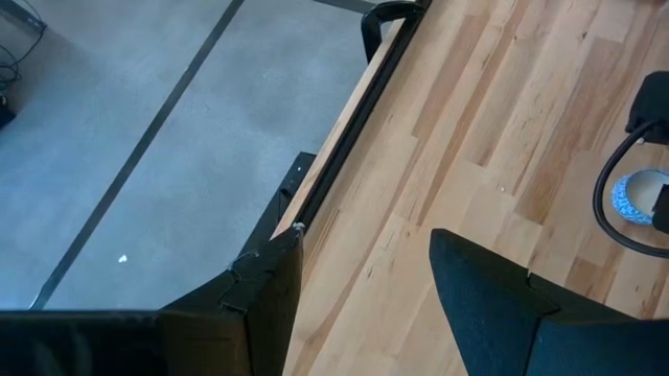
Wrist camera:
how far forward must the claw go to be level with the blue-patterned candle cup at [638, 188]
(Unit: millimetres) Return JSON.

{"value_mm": 269}

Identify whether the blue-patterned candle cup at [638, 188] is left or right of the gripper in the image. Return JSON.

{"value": "right"}

